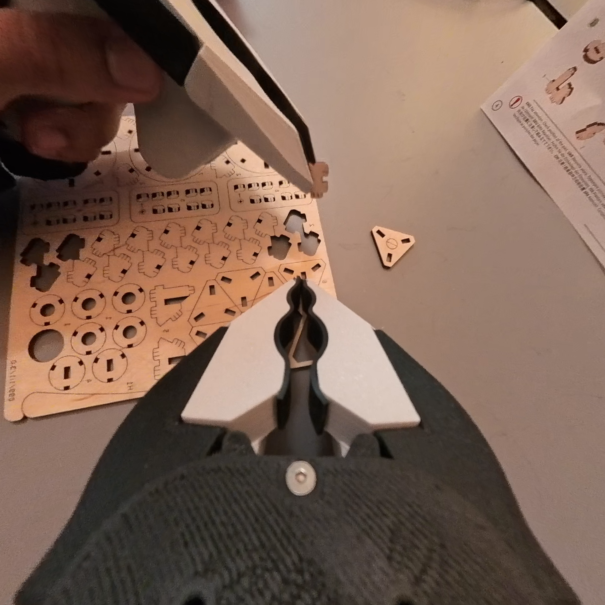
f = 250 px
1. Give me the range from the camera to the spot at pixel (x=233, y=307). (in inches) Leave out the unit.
6.0
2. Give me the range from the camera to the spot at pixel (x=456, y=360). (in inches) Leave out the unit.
6.1
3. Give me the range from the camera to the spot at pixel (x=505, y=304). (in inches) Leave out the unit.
6.6
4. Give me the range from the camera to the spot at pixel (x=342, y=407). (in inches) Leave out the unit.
2.7
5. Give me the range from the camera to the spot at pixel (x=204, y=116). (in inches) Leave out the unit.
4.0
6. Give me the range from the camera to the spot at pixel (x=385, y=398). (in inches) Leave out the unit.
2.7
